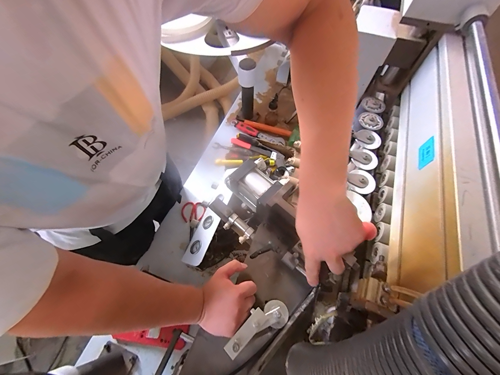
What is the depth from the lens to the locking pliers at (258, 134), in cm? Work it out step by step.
Opposite edges: (231, 122), (284, 144)
Real size parallel to the image plane ≈ 28.7 cm
Size in pixels = √((284 − 231)² + (144 − 122)²) = 57 px
Focal length ≈ 210 px
Distance from the camera = focal length × real size / size in pixels = 210 × 28.7 / 57 = 105.7 cm
